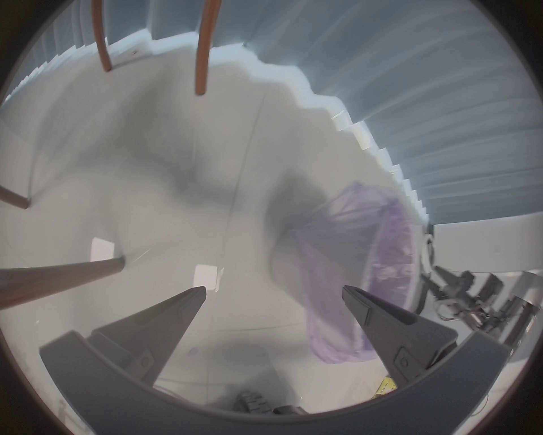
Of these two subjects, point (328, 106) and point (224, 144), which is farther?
point (328, 106)

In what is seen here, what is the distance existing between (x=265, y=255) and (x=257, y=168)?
0.20 metres

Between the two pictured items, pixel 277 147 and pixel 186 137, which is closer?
pixel 186 137

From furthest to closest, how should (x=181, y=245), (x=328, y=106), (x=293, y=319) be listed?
(x=328, y=106)
(x=293, y=319)
(x=181, y=245)

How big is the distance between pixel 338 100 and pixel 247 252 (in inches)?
26.81

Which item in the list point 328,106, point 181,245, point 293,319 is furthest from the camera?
point 328,106

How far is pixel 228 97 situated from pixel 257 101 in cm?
8.2

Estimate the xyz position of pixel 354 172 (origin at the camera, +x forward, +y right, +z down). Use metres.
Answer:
(0.519, 0.327, -0.182)

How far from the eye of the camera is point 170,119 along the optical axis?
24.8 centimetres

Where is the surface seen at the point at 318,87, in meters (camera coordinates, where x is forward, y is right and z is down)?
(0.381, 0.159, -0.442)

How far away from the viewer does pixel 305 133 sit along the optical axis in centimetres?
41.4

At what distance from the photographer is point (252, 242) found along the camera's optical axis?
32.0 cm

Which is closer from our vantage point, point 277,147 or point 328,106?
point 277,147

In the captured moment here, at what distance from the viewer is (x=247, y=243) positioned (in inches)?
12.41

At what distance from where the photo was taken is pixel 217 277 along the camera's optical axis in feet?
0.92

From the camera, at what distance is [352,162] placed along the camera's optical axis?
52.0cm

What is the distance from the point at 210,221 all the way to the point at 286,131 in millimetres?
319

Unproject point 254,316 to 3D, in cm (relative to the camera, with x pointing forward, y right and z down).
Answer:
(30.6, -4.0, 23.1)

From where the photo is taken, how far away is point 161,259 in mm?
235

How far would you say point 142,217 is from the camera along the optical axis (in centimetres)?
22.3

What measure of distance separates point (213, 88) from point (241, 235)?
387 mm

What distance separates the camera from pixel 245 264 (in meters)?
0.31

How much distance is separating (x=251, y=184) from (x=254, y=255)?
0.16 m
